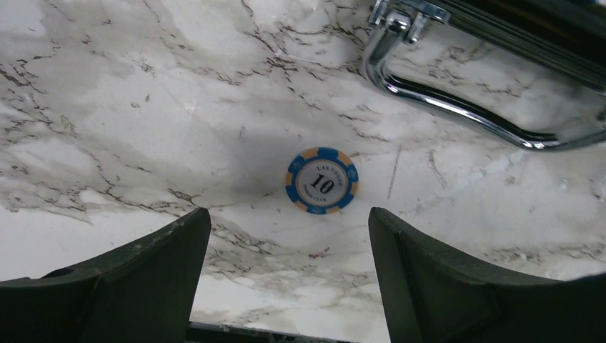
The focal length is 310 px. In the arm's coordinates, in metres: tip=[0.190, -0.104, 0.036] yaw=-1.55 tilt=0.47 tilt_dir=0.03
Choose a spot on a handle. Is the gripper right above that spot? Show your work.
Handle: at (584, 135)
Going straight down, the gripper lands at: (292, 190)
Error right in the image ≈ 0.130 m
Error up in the image ≈ 0.039 m
Image right, in the arm's axes = (cos(yaw), sin(yaw)) = (cos(-1.55), sin(-1.55)) = (0.021, -1.000)
Image up, in the arm's axes = (-sin(yaw), cos(yaw)) = (1.000, 0.021)
Move = error right × image right + error up × image up = 0.130 × (0.021, -1.000) + 0.039 × (1.000, 0.021) = (0.042, -0.129) m
Target = tip + move = (0.190, -0.104) + (0.042, -0.129) = (0.232, -0.233) m
Distance to move = √(0.042² + (-0.129)²) = 0.136 m
Lined up (within 0.02 m)? 0.136 ≥ 0.02, so no
